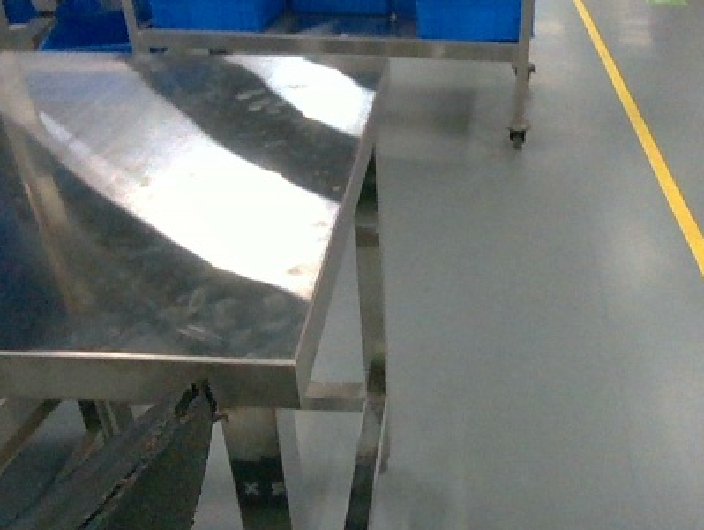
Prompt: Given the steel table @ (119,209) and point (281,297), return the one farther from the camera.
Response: The steel table @ (119,209) is further.

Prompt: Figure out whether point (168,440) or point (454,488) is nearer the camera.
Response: That's point (168,440).

